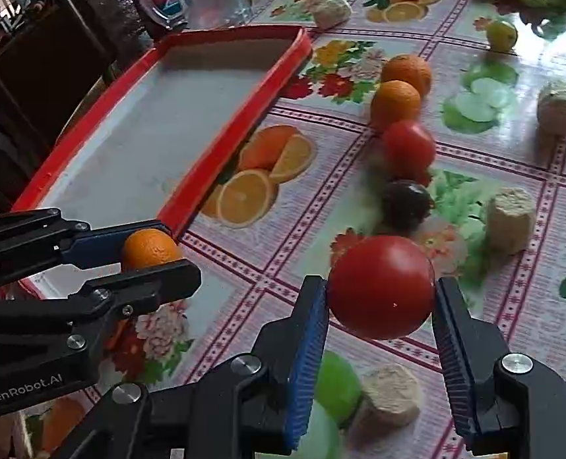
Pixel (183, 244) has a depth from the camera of 9.8 inches.
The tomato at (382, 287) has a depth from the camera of 4.1 inches.
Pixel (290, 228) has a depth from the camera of 8.9 inches.
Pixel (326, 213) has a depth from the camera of 8.8 inches.
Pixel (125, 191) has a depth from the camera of 11.9 inches.
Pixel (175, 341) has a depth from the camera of 8.3 inches.
